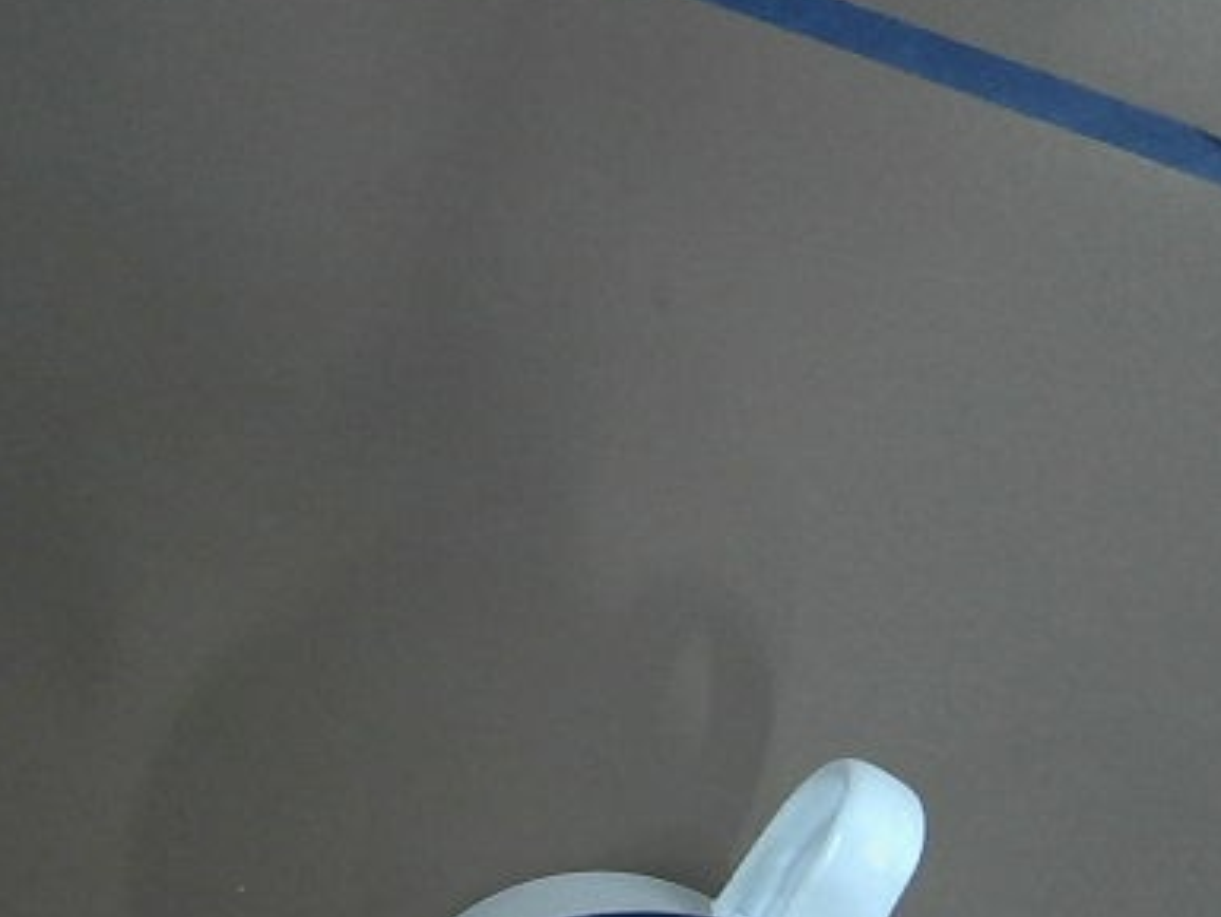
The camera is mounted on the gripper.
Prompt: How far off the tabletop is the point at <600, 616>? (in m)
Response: 0.000

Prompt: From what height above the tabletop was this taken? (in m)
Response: 0.296

